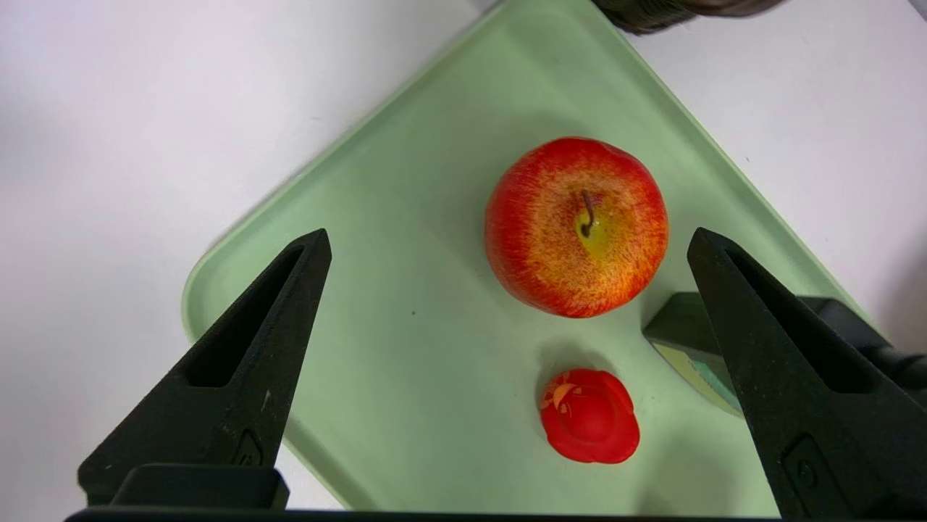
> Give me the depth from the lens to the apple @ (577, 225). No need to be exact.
191 mm
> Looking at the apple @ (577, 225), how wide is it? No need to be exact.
73 mm
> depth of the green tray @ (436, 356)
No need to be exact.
243 mm
